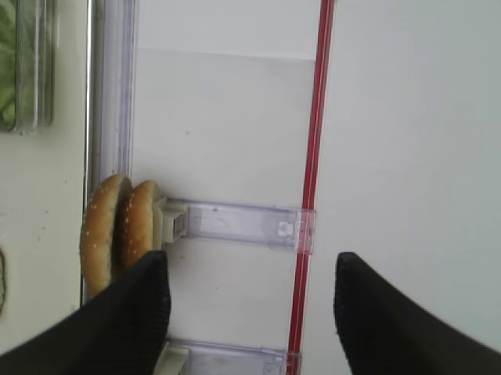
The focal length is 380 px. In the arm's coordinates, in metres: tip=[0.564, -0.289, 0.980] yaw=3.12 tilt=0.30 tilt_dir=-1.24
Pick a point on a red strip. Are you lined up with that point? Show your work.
Red strip: at (311, 180)
Spot straight below the gripper: (276, 190)
Error right in the image ≈ 0.030 m
Error up in the image ≈ 0.010 m
Image right, in the arm's axes = (cos(yaw), sin(yaw)) = (cos(3.12), sin(3.12)) = (-1.000, 0.022)
Image up, in the arm's axes = (-sin(yaw), cos(yaw)) = (-0.022, -1.000)
Move = error right × image right + error up × image up = 0.030 × (-1.000, 0.022) + 0.010 × (-0.022, -1.000) = (-0.030, -0.009) m
New position = tip + move = (0.564, -0.289) + (-0.030, -0.009) = (0.534, -0.298) m
Length of the move = √((-0.030)² + (-0.009)²) = 0.031 m
Lined up (within 0.02 m)? 0.031 ≥ 0.02, so no
